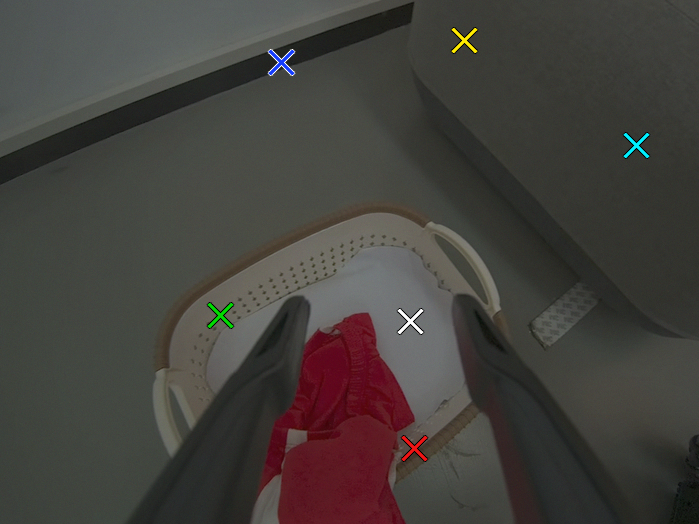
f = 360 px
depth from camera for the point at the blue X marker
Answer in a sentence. It's 670 millimeters away.
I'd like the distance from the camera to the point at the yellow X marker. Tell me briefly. Estimated at 424 millimeters.
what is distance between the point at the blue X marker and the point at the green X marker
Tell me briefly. ~511 millimeters
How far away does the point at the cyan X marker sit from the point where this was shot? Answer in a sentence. It's about 311 millimeters away.
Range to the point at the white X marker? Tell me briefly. Estimated at 418 millimeters.
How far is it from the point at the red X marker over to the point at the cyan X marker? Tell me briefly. About 341 millimeters, straight-line.
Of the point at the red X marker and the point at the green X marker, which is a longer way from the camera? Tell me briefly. the point at the green X marker
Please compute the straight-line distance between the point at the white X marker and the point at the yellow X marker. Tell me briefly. Close to 344 millimeters.
